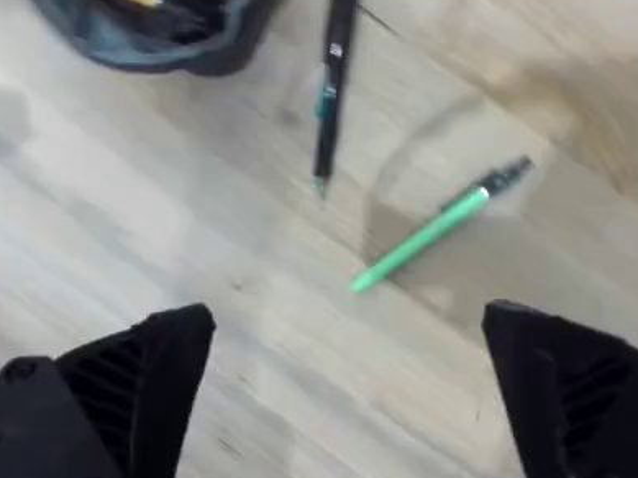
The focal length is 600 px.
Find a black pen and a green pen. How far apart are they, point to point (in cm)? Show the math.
Black pen: at (330, 122), depth ~ 39.4 cm
Green pen: at (497, 181), depth ~ 37.9 cm
Offset across the image ~ 11.4 cm
Depth offset = 39.4 - 37.9 = 1.5 cm
Distance = sqrt(offset across the image**2 + depth offset**2) = sqrt(11.4**2 + 1.5**2) = 11.5 cm
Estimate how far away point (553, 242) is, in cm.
38.8
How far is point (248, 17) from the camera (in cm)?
39.4
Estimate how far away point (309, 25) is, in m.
0.39
